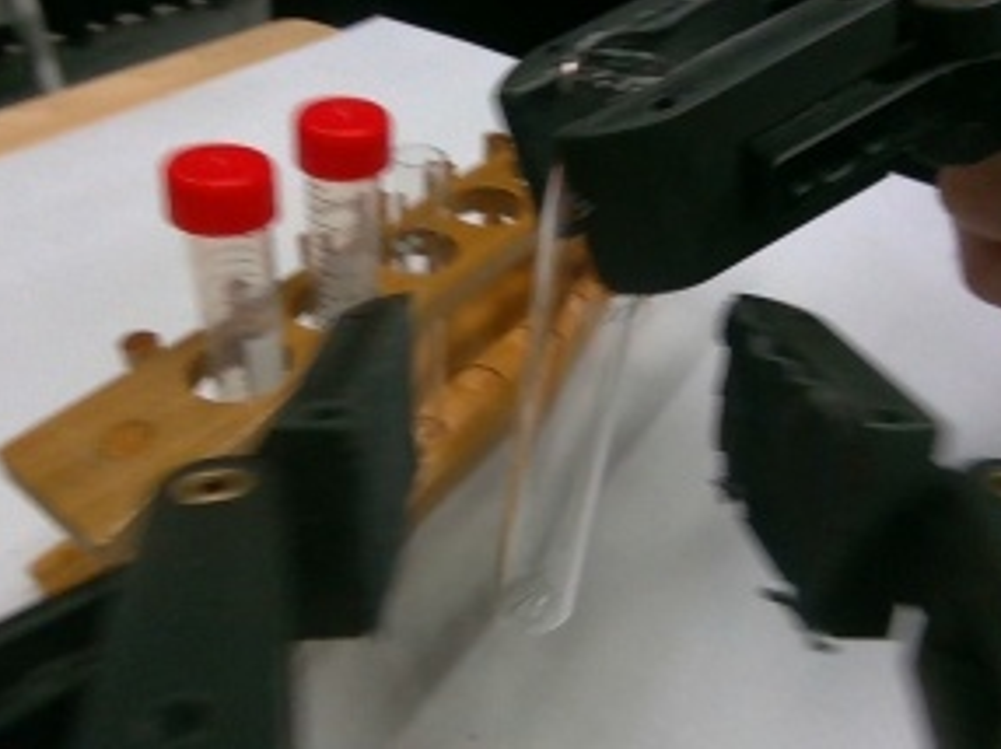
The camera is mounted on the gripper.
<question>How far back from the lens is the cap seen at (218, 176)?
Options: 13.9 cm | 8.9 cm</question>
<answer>13.9 cm</answer>
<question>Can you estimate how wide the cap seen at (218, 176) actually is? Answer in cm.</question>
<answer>1.8 cm</answer>
